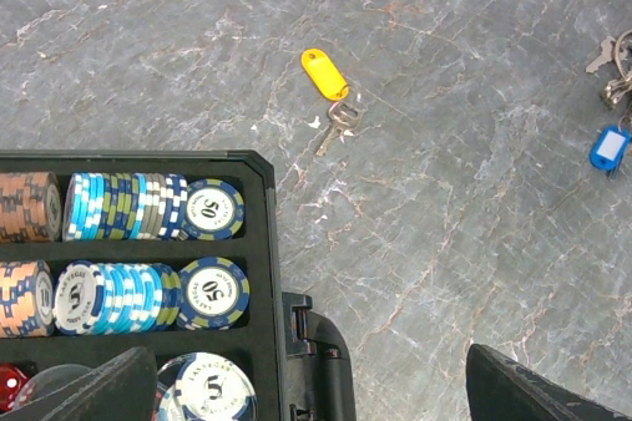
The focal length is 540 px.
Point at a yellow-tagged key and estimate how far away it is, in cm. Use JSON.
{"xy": [319, 66], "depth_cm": 41.1}
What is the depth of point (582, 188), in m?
0.432
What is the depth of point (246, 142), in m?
0.386
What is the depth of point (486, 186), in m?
0.415
